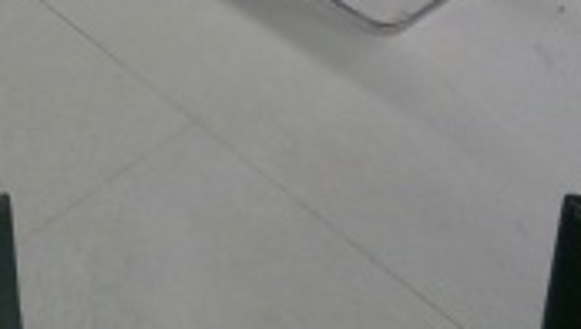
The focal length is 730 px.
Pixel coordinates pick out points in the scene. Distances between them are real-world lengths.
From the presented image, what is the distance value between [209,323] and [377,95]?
0.08m

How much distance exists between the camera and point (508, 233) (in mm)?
168

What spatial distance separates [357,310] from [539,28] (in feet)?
0.35

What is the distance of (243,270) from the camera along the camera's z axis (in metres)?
0.16

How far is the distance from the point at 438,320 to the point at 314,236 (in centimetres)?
3.2

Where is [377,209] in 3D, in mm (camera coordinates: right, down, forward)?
(19, 11, 170)

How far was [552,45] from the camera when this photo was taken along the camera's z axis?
0.21 metres

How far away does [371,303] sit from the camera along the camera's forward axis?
15.4 cm

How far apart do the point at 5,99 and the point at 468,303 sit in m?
0.12

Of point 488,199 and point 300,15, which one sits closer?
point 488,199

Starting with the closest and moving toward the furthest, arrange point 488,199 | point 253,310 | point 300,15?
point 253,310
point 488,199
point 300,15

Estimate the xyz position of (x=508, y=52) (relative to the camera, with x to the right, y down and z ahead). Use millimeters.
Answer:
(59, -30, 208)

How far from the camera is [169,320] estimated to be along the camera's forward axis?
147 mm

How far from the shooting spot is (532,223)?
171 mm

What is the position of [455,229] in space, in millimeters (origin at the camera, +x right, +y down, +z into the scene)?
(36, 15, 168)

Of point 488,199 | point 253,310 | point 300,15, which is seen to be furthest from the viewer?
point 300,15

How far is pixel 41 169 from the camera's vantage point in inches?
6.67

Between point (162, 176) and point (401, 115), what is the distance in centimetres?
6.2

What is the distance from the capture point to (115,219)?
16.2 centimetres

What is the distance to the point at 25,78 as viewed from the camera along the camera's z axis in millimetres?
189

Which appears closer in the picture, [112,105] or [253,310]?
[253,310]

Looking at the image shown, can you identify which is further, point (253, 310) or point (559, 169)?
point (559, 169)

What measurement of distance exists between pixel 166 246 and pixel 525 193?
0.08 meters
